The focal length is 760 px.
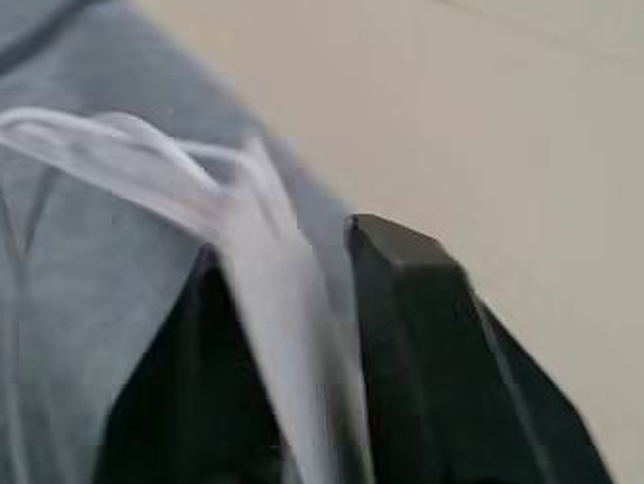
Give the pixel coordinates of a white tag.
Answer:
(263, 236)

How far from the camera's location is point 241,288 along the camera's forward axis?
0.071 metres

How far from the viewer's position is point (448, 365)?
0.219ft

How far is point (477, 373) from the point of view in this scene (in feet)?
0.219

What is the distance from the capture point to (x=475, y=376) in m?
0.067

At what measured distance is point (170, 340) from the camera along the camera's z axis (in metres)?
0.066

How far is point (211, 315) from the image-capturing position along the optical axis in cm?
6.8

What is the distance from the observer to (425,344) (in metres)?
0.068
